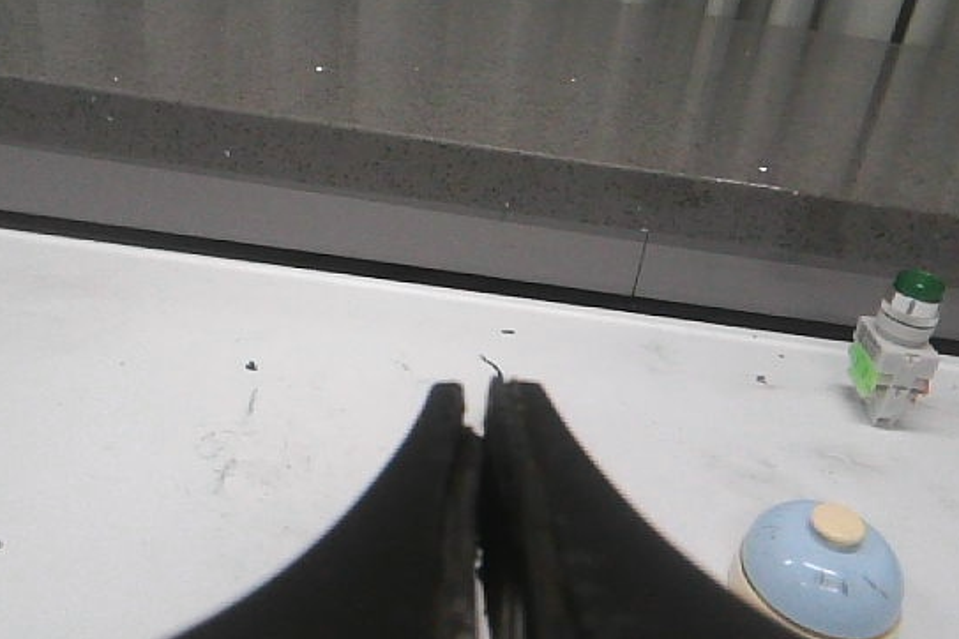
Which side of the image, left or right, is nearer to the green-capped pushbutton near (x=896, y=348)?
right
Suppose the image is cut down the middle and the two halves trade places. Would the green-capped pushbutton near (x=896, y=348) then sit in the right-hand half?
no
